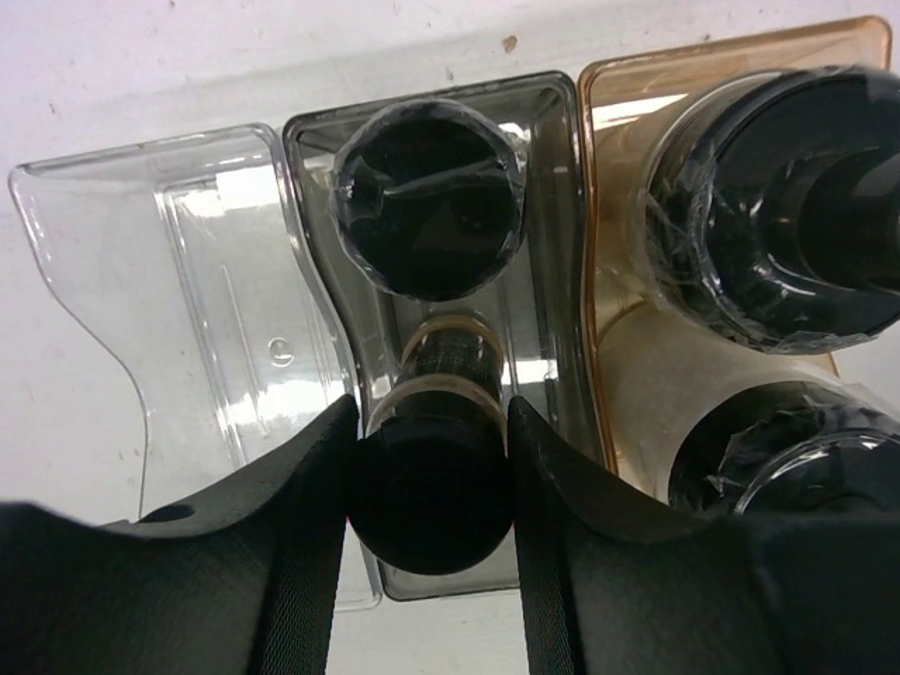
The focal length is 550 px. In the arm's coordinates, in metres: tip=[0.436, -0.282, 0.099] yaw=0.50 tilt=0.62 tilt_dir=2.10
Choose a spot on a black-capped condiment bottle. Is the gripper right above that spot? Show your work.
Black-capped condiment bottle: pixel (429, 471)
Spot straight below the gripper: (428, 432)
Gap right in the picture ≈ 0.002 m
Gap up in the picture ≈ 0.002 m
Picture right, in the arm's axes = (cos(yaw), sin(yaw)) = (cos(0.50), sin(0.50)) = (0.878, 0.479)
Picture up, in the arm's axes = (-sin(yaw), cos(yaw)) = (-0.479, 0.878)
Move = gap right × picture right + gap up × picture up = 0.002 × (0.878, 0.479) + 0.002 × (-0.479, 0.878) = (0.001, 0.003) m
New position = tip + move = (0.436, -0.282) + (0.001, 0.003) = (0.437, -0.279) m
Distance to move = √(0.001² + 0.003²) = 0.003 m
Lined up (within 0.02 m)? 0.003 < 0.02, so yes
